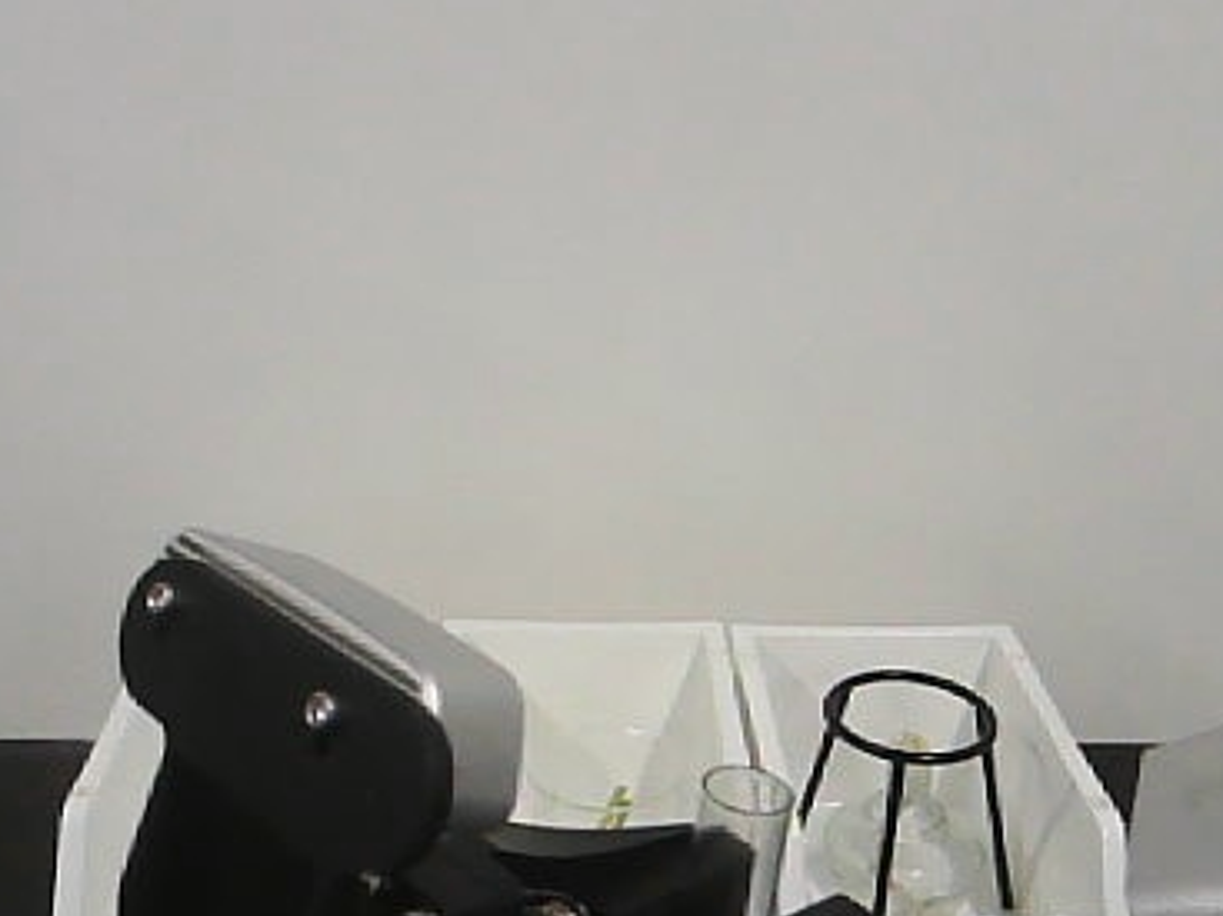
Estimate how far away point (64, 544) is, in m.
0.946
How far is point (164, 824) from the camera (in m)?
0.252
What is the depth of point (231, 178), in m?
0.859
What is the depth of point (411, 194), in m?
0.864
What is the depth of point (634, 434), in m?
0.920
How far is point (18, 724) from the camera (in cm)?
99.4
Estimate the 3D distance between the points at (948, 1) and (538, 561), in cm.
37.1
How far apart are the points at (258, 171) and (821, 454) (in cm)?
34.2
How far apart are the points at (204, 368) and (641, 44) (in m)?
0.290
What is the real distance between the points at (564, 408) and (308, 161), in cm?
19.1
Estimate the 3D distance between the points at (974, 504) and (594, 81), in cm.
31.8
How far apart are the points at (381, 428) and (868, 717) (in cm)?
31.4
